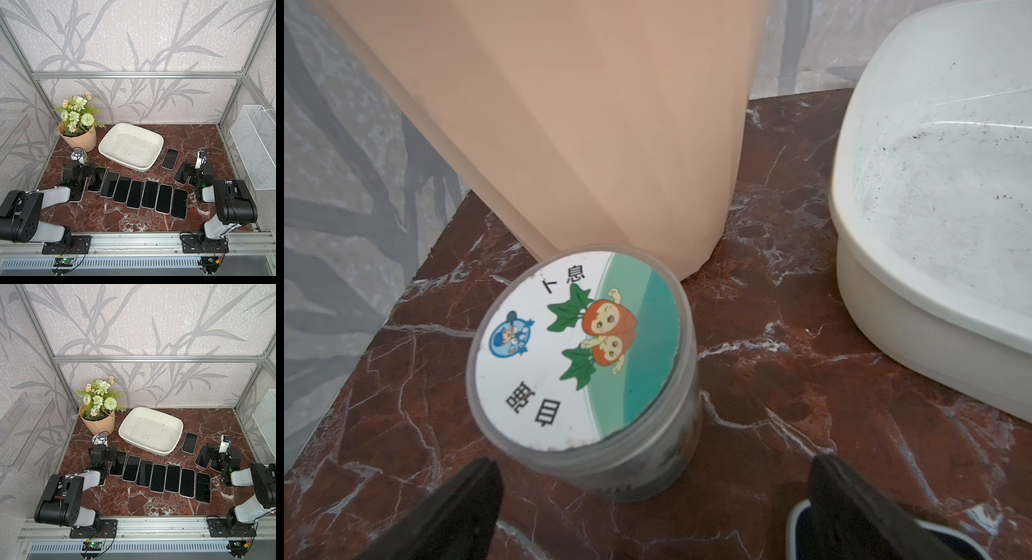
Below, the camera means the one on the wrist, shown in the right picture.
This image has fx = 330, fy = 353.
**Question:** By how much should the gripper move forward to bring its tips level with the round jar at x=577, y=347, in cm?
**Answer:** 3.1

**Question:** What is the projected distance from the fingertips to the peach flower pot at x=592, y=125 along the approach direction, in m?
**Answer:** 0.067

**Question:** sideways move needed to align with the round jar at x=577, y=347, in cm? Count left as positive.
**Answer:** 2.6

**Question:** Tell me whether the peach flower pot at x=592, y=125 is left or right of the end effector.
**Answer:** left

